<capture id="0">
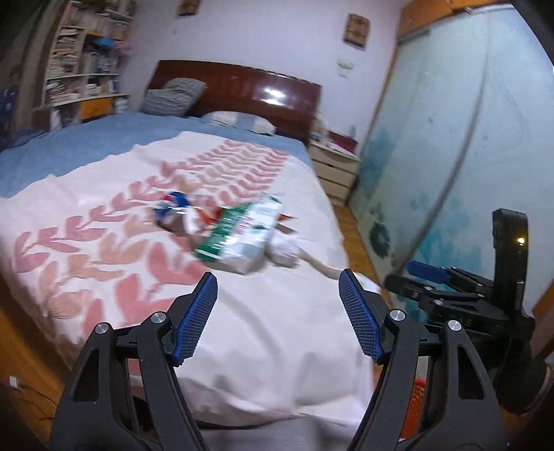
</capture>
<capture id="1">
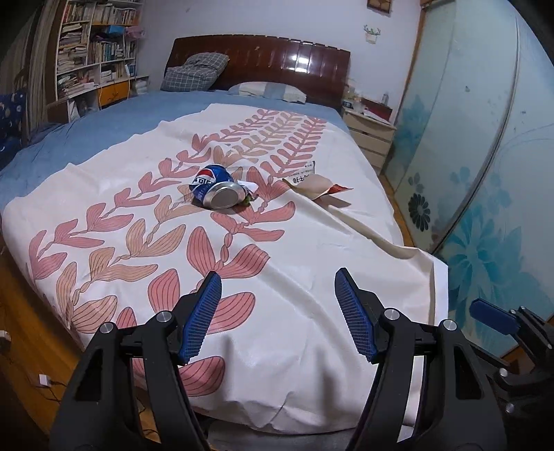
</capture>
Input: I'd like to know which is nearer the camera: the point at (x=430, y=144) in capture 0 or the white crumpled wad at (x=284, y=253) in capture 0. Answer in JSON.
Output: {"value": "white crumpled wad at (x=284, y=253) in capture 0"}
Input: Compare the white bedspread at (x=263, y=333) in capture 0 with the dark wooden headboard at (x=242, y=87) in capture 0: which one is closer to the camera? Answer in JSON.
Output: {"value": "white bedspread"}
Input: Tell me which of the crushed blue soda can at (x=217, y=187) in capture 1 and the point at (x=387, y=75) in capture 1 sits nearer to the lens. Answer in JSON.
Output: {"value": "crushed blue soda can at (x=217, y=187) in capture 1"}
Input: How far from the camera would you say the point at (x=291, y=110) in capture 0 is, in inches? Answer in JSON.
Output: {"value_in": 71.7}
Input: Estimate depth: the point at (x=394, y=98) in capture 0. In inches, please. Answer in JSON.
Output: {"value_in": 59.1}
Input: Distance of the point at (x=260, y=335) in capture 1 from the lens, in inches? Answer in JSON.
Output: {"value_in": 6.1}
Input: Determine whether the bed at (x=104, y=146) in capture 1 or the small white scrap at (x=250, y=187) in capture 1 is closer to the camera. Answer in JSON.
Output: {"value": "small white scrap"}
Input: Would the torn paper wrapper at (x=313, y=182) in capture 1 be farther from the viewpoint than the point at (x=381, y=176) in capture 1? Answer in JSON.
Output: {"value": false}
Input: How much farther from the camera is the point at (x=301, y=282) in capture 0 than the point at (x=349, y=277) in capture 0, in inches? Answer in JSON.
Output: {"value_in": 7.5}
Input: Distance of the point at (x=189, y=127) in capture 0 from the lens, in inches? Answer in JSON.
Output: {"value_in": 48.5}
